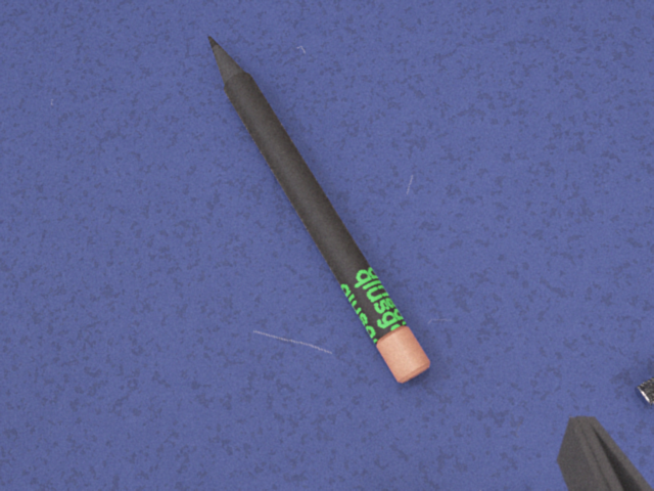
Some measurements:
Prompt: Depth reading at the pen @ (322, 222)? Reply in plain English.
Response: The pen @ (322, 222) has a depth from the camera of 17.9 cm.

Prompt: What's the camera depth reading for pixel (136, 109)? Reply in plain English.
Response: Looking through the camera, pixel (136, 109) is about 21.4 cm away.

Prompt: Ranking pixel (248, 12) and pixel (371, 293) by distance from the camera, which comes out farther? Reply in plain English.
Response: Of the pair pixel (248, 12) and pixel (371, 293), the one farther out is pixel (248, 12).

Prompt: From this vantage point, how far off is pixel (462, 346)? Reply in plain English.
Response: From the viewpoint of this photo, pixel (462, 346) is 17.4 cm away.

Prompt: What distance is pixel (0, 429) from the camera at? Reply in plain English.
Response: The camera is separated from pixel (0, 429) by 19.0 cm.

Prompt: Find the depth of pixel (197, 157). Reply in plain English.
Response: From the viewpoint of this photo, pixel (197, 157) is 20.5 cm away.

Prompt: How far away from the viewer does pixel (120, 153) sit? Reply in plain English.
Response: In camera coordinates, pixel (120, 153) has a depth of 21.0 cm.

